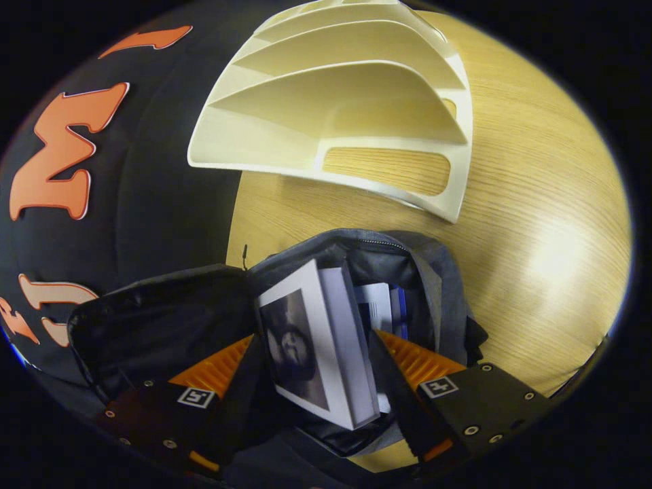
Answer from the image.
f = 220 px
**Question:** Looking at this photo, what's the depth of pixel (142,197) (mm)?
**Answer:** 389 mm.

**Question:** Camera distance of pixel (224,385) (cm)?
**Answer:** 7.0 cm.

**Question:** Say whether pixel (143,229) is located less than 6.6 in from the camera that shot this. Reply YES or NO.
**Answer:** NO.

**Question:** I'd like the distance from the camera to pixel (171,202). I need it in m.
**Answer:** 0.455 m.

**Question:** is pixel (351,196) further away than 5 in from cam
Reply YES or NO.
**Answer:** YES.

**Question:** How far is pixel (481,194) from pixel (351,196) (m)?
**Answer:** 0.163 m.

